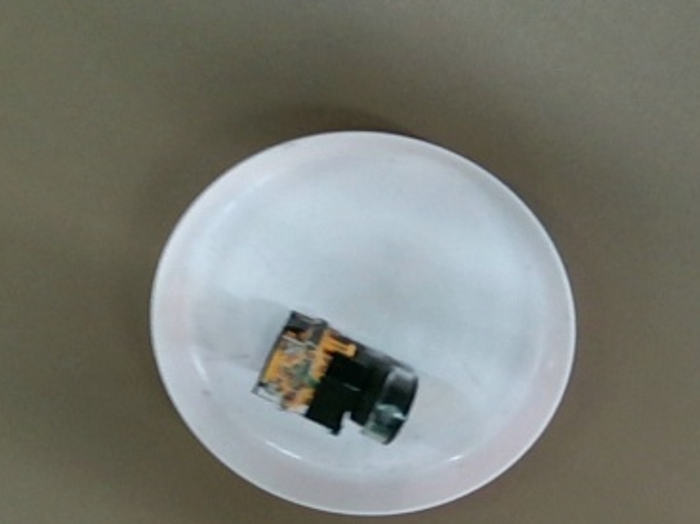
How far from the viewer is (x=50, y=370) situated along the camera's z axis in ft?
1.189

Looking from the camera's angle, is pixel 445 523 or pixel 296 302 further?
pixel 445 523

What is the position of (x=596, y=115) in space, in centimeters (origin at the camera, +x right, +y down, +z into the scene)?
(9.8, -5.8, 29.8)

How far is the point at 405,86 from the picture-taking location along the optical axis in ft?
0.993

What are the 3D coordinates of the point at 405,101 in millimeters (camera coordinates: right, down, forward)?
(22, -64, 305)

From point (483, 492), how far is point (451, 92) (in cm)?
19.5

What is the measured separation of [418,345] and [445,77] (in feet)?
0.382

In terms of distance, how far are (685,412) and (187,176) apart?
251mm

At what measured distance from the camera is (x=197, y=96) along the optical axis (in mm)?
312

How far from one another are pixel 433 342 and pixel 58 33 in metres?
0.203

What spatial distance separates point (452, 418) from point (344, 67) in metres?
0.165

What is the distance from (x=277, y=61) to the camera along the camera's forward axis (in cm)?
30.4

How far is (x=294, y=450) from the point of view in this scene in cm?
35.7

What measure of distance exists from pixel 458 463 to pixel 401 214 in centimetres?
12.5

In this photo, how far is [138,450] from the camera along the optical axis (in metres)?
0.373

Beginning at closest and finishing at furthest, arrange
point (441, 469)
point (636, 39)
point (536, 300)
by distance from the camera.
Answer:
point (636, 39) → point (536, 300) → point (441, 469)

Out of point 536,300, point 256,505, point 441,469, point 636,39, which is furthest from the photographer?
point 256,505

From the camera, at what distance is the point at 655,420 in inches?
13.36

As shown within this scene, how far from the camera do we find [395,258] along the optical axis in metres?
0.321

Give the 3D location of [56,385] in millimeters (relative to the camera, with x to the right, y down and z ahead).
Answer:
(-147, 62, 365)

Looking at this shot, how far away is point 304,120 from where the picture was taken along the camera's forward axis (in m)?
0.311

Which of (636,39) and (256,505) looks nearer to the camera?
(636,39)

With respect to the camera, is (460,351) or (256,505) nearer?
(460,351)
